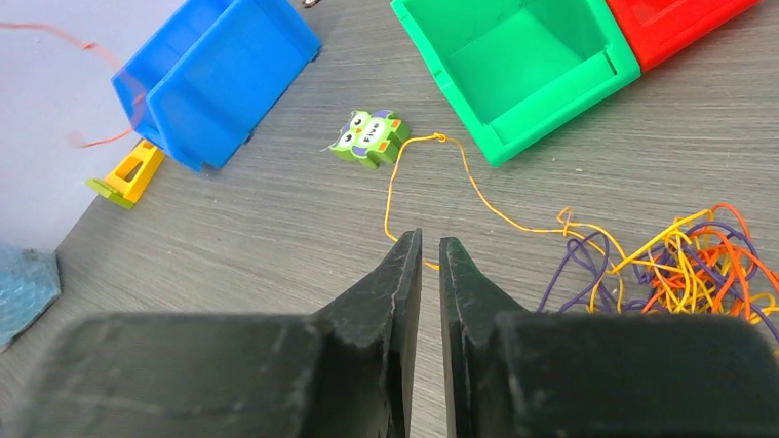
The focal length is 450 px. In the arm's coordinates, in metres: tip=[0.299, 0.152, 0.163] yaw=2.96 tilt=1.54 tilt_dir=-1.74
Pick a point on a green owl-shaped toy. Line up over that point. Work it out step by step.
Green owl-shaped toy: pixel (376, 132)
Going straight down, the gripper lands at: (545, 363)
Gap right in the image ≈ -0.118 m
Gap up in the image ≈ 0.213 m
Image right, in the arm's axes = (cos(yaw), sin(yaw)) = (cos(2.96), sin(2.96)) = (-0.984, 0.181)
Image up, in the arm's axes = (-sin(yaw), cos(yaw)) = (-0.181, -0.984)
Move = gap right * image right + gap up * image up = -0.118 * (-0.984, 0.181) + 0.213 * (-0.181, -0.984) = (0.078, -0.231) m
New position = tip + move = (0.299, 0.152) + (0.078, -0.231) = (0.377, -0.079) m
Distance to move = sqrt(0.078^2 + (-0.231)^2) = 0.244 m
Lined up already (within 0.02 m)? 0.244 >= 0.02, so no
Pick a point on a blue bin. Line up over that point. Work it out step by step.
Blue bin: pixel (219, 63)
Going straight down, the gripper lands at: (545, 363)
Gap right in the image ≈ -0.290 m
Gap up in the image ≈ 0.333 m
Image right, in the arm's axes = (cos(yaw), sin(yaw)) = (cos(2.96), sin(2.96)) = (-0.984, 0.181)
Image up, in the arm's axes = (-sin(yaw), cos(yaw)) = (-0.181, -0.984)
Move = gap right * image right + gap up * image up = -0.290 * (-0.984, 0.181) + 0.333 * (-0.181, -0.984) = (0.225, -0.380) m
New position = tip + move = (0.299, 0.152) + (0.225, -0.380) = (0.524, -0.228) m
Distance to move = sqrt(0.225^2 + (-0.380)^2) = 0.442 m
Lined up already (within 0.02 m)? 0.442 >= 0.02, so no
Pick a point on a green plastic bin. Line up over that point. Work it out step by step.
Green plastic bin: pixel (509, 23)
Going straight down, the gripper lands at: (545, 363)
Gap right in the image ≈ 0.017 m, after correcting for the viewing angle (in raw pixels, the point is left of the landing spot)
Gap up in the image ≈ 0.312 m
Image right, in the arm's axes = (cos(yaw), sin(yaw)) = (cos(2.96), sin(2.96)) = (-0.984, 0.181)
Image up, in the arm's axes = (-sin(yaw), cos(yaw)) = (-0.181, -0.984)
Move = gap right * image right + gap up * image up = 0.017 * (-0.984, 0.181) + 0.312 * (-0.181, -0.984) = (-0.073, -0.304) m
New position = tip + move = (0.299, 0.152) + (-0.073, -0.304) = (0.226, -0.152) m
Distance to move = sqrt((-0.073)^2 + (-0.304)^2) = 0.313 m
Lined up already (within 0.02 m)? 0.313 >= 0.02, so no
